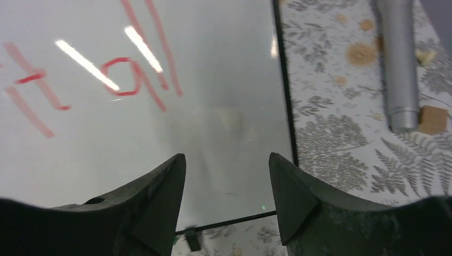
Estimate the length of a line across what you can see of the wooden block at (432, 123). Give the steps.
True size ≈ 3.3 cm
Endpoints: (431, 134), (435, 107)
Size in the image = √((435 − 431)² + (134 − 107)²) = 27 px
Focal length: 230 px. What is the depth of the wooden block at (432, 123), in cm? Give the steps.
Depth = focal length × true size / size in the image = 230 × 3.3 / 27 = 28.1 cm
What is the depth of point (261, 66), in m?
0.176
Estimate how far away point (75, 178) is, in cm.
21.3
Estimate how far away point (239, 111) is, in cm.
19.3
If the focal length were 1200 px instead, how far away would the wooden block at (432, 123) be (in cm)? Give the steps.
Depth = focal length × true size / size in the image = 1200 × 3.3 / 27 = 146.7 cm
